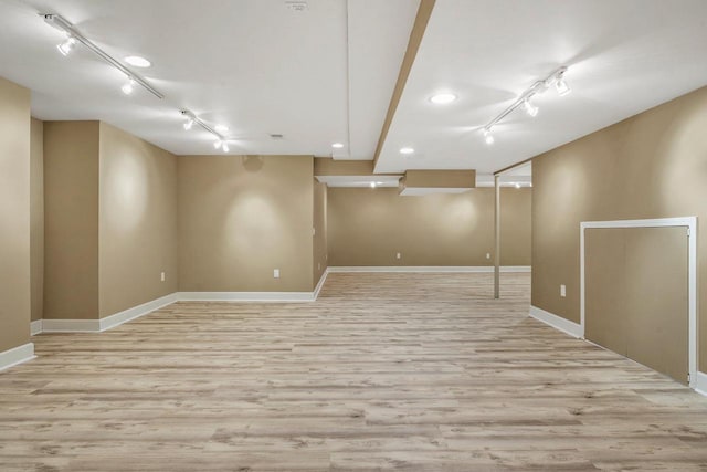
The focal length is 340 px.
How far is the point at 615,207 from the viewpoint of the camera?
11.7 feet

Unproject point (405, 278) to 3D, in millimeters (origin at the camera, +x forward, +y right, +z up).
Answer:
(9312, 1428, -1143)

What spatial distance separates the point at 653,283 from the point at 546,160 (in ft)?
7.41

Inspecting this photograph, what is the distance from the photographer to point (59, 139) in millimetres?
4164

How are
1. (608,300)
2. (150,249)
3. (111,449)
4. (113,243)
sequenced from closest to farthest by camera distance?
(111,449)
(608,300)
(113,243)
(150,249)

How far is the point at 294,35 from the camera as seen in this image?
2279 millimetres

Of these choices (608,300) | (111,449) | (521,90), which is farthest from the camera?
(608,300)

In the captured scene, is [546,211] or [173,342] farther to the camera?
[546,211]

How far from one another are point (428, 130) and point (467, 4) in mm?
2257

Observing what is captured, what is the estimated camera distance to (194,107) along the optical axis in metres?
3.67

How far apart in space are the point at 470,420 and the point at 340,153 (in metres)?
4.58

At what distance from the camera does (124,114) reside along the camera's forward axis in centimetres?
395

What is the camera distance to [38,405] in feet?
8.00

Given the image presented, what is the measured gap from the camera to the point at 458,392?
2.64 m

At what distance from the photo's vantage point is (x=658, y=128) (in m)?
3.03

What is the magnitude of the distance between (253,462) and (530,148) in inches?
186

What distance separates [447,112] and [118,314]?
4784 millimetres

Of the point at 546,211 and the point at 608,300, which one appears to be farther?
the point at 546,211

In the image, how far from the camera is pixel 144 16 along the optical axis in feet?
6.78

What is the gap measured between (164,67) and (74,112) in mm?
1963

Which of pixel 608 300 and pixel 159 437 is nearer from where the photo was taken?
pixel 159 437

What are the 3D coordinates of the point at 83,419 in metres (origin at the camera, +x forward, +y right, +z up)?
(2.26, -1.78, -1.21)

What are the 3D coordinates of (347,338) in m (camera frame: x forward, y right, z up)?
(4.02, -0.07, -1.21)
